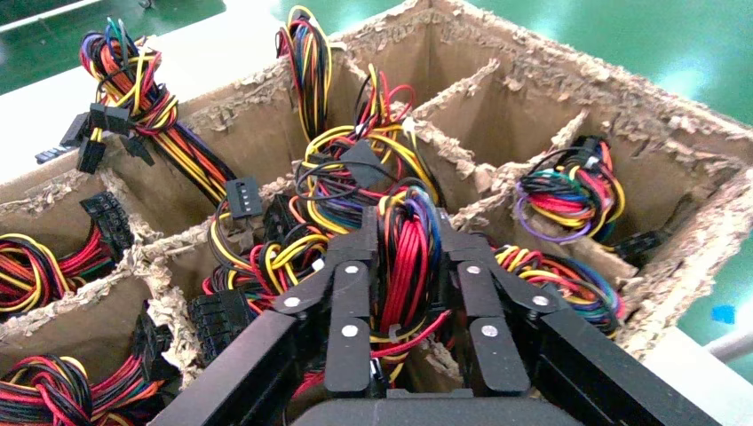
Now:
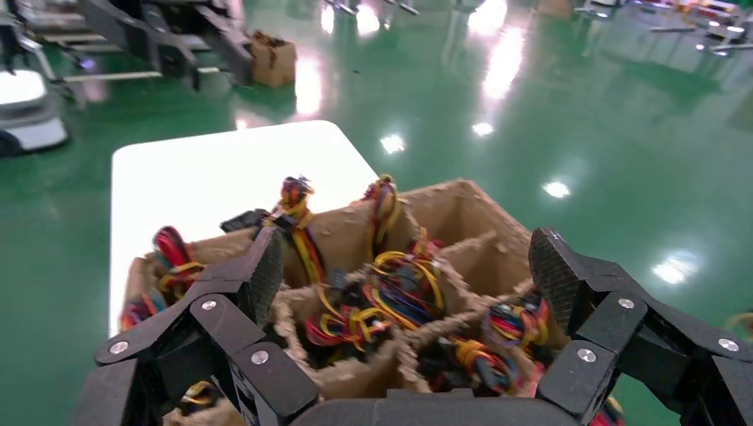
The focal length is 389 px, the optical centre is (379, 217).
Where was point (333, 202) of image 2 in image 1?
hidden
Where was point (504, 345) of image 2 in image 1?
[562, 241]
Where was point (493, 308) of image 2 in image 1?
[528, 179]
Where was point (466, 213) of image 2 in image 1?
[444, 46]
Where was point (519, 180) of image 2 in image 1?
hidden
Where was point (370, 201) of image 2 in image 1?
[284, 59]
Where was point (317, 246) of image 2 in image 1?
[212, 152]
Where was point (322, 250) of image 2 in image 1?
[226, 158]
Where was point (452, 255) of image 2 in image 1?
[435, 111]
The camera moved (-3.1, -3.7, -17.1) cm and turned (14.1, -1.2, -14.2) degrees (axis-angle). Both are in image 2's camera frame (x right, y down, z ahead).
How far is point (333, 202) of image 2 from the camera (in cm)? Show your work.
Same point in image 1: hidden, so can't triangulate
Estimated depth: about 88.6 cm
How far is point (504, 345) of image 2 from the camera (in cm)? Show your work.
Same point in image 1: (562, 241)
Lens distortion: small
Corrected for the turn = (562, 241) rotated by (-14.1, 1.2, 14.2) degrees = (559, 390)
Shift in x = 559 - 504 = 55 px
Pixels from centre = 559 - 379 = 180 px
Depth = (focal length * move right - pixels from centre * move ahead) / shift = (389 * (-3.1) - 180 * (-17.1)) / 55 = (-1205.9 - (-3078)) / 55 = 1872.1 / 55 = 34.0 cm
